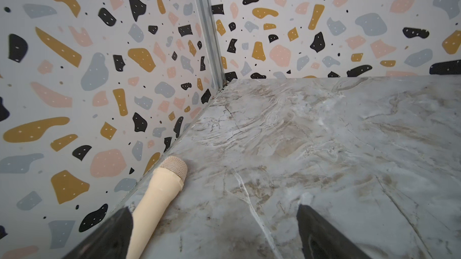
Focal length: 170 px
Sideways, where's the beige microphone at (159, 198) compared to the fingertips? -> 0.072m to the left.
find the forward offset of the beige microphone at (159, 198) from the fingertips along the tool axis -> The beige microphone at (159, 198): 0.099m.
